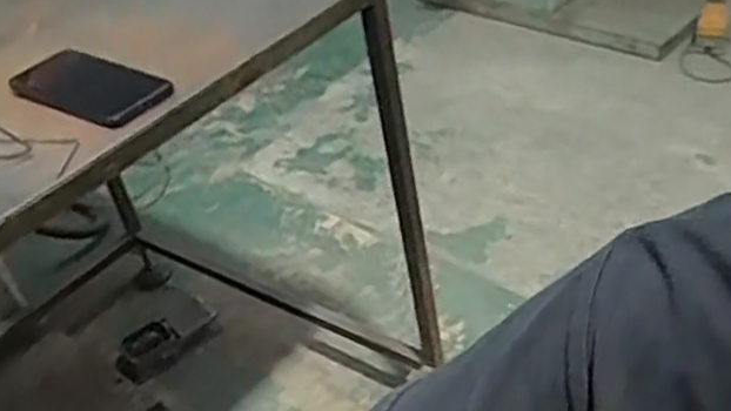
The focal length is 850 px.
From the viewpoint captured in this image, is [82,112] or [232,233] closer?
[82,112]

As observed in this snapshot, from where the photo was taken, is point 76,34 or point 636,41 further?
point 636,41

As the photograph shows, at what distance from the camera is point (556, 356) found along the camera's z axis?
0.248 metres

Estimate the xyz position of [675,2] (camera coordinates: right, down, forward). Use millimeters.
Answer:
(819, -537, 2185)

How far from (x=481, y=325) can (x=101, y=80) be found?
927 mm

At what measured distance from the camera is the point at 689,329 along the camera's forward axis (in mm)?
211

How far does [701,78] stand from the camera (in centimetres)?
205.3

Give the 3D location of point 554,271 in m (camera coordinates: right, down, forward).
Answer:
(0.385, 0.136, 1.713)

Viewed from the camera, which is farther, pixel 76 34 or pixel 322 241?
pixel 322 241

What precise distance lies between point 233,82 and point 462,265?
39.50 inches

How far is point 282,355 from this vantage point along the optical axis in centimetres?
167.3

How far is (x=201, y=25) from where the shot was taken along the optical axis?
905 millimetres

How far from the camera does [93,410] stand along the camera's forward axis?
1508 millimetres

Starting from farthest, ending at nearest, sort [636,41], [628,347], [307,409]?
1. [636,41]
2. [307,409]
3. [628,347]

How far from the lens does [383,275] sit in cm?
174.7

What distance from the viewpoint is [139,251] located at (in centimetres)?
179.4

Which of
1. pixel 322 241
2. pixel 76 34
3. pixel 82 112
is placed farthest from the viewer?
pixel 322 241

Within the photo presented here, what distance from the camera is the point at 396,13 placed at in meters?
2.782

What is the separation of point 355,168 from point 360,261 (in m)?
0.339

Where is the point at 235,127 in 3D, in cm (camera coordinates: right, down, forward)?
(-35.3, -21.4, 235.3)

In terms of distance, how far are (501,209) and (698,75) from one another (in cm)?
64.2

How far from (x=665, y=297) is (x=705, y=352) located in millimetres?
19

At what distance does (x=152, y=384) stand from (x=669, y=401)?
1.497 m
